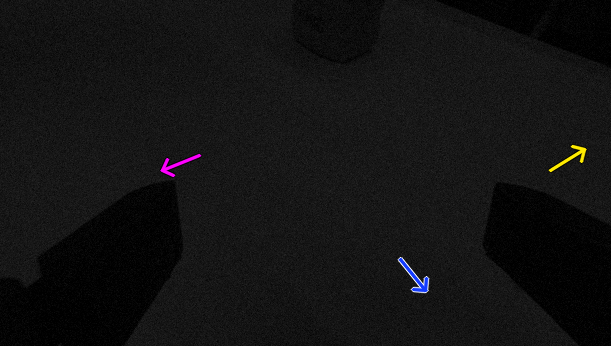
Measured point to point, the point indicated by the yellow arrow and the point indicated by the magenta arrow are 30.2cm apart.
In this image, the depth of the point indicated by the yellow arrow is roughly 23.3cm.
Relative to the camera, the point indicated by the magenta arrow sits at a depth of 19.8cm.
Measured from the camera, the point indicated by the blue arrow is 15.7cm away.
